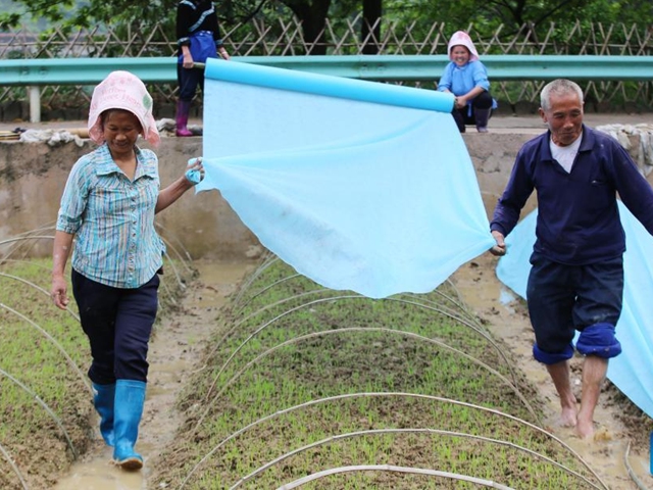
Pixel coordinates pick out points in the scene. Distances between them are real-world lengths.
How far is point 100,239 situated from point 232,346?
182 cm

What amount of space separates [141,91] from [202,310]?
139 inches

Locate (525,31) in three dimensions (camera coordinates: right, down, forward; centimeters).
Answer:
(271, -290, 1404)

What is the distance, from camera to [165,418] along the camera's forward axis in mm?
5666

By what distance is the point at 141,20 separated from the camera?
12.4 meters

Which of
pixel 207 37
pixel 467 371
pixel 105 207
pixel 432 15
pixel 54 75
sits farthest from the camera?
pixel 432 15

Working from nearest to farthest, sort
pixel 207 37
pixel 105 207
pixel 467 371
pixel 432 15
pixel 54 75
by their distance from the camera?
1. pixel 105 207
2. pixel 467 371
3. pixel 207 37
4. pixel 54 75
5. pixel 432 15

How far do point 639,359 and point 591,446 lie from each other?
839 mm

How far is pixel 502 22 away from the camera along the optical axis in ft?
46.8

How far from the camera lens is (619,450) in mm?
5121

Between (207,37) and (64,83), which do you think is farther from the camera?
(64,83)

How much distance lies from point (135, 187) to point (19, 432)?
1.34 m

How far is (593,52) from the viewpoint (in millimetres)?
12608

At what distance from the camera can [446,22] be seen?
1331 cm

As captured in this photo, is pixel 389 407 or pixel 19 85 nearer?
pixel 389 407

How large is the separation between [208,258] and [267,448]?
458cm

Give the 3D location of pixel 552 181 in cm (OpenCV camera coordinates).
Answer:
(108, -31, 495)

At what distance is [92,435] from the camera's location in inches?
210

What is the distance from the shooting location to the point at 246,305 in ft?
22.7

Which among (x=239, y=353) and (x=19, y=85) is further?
(x=19, y=85)

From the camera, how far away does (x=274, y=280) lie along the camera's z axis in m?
7.83

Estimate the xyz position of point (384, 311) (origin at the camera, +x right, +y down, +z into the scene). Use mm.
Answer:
(381, 442, 6815)

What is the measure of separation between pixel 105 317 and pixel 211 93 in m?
1.37
